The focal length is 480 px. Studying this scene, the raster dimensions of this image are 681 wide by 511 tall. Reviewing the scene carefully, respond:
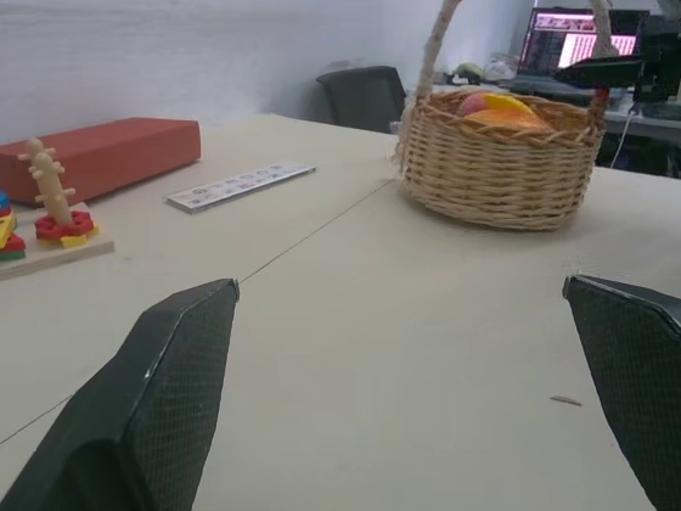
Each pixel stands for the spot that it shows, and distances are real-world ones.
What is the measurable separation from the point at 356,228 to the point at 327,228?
0.094 feet

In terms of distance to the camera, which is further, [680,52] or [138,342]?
[680,52]

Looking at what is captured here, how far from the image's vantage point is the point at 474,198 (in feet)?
1.554

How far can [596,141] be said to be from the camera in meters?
0.459

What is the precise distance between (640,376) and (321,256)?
35.1cm

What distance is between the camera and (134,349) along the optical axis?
68mm

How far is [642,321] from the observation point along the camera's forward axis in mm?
76

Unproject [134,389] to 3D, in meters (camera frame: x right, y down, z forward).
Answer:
(-0.026, 0.017, 0.061)

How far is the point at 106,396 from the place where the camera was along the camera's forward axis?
0.061m

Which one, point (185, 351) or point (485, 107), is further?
point (485, 107)

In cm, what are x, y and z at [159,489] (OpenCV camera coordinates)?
(-2.4, 3.1, 6.3)

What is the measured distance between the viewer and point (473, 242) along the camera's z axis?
0.450 meters

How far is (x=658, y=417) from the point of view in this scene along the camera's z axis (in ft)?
0.234

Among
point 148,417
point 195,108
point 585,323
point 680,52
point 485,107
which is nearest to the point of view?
point 148,417

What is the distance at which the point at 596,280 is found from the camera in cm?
9.3

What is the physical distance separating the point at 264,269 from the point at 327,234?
0.087 m

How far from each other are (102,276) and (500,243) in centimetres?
34.6

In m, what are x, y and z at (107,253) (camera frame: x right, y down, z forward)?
(-0.201, -0.002, 0.416)

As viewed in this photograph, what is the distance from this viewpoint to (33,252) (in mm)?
402

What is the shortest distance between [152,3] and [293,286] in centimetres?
59.5

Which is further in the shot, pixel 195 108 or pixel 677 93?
pixel 195 108

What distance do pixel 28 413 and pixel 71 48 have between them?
0.565m

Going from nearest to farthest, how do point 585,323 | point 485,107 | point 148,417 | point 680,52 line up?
point 148,417
point 585,323
point 680,52
point 485,107
